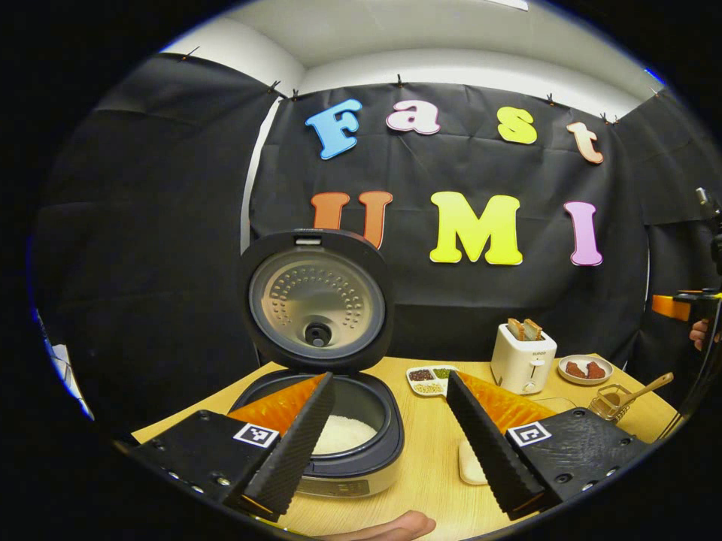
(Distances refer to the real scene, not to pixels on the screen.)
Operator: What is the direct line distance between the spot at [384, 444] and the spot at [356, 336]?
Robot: 7.2 in
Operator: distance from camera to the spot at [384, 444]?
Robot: 7.3 in
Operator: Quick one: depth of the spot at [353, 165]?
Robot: 33.2 in
